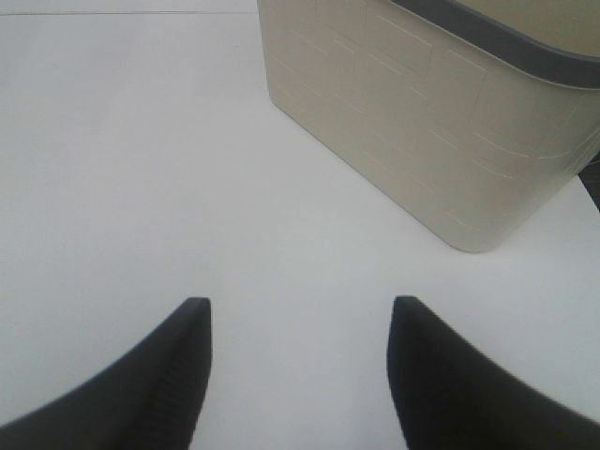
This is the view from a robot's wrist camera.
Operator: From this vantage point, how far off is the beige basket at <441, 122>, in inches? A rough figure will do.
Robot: 14in or so.
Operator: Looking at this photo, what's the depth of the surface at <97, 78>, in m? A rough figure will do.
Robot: The surface at <97, 78> sits about 0.58m away.
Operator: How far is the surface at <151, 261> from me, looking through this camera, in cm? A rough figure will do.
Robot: That's 41cm.
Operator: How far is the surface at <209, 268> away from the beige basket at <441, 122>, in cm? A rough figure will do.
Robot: Estimated: 22cm.
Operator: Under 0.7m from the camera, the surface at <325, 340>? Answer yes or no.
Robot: Yes.
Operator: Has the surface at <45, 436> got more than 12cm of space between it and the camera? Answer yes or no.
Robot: No.
